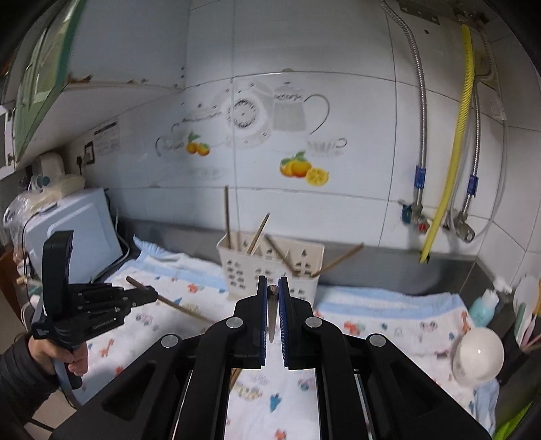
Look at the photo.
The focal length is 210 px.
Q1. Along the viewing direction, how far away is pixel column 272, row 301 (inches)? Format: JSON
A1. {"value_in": 4.6}

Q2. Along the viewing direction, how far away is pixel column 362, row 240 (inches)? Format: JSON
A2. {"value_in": 17.0}

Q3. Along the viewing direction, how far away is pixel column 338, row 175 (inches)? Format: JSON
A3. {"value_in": 15.3}

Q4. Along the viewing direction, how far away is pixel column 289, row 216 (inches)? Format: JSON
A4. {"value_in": 17.9}

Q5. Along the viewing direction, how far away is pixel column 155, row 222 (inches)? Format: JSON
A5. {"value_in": 22.3}

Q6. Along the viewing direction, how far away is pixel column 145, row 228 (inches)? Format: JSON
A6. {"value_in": 22.6}

